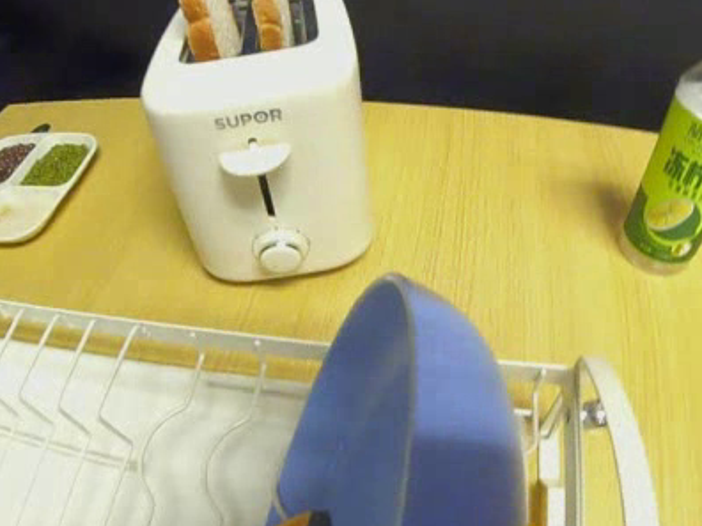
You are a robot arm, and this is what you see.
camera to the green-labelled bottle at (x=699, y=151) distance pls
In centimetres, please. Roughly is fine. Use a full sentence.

The range from the camera to the green-labelled bottle at (x=699, y=151) is 29cm.

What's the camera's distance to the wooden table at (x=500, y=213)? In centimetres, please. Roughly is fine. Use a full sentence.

The distance from the camera to the wooden table at (x=500, y=213) is 42cm.

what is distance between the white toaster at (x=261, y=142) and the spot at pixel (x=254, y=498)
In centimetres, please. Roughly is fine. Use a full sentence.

The actual distance between the white toaster at (x=261, y=142) and the spot at pixel (x=254, y=498) is close to 21cm.

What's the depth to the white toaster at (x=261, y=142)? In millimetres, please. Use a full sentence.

Measured from the camera, the white toaster at (x=261, y=142) is 283mm away.

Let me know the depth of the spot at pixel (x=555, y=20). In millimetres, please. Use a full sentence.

The camera is separated from the spot at pixel (x=555, y=20) by 487mm.

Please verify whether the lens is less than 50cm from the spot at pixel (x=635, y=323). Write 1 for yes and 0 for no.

1

